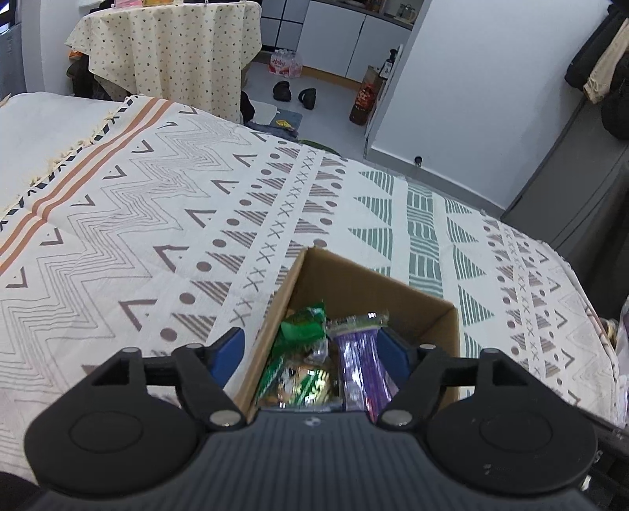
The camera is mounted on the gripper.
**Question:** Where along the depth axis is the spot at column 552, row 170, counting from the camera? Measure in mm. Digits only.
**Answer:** 1088

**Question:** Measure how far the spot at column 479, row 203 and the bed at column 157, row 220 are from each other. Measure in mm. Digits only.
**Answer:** 1673

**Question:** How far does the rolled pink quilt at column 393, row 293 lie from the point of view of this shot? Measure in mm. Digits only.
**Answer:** Not found

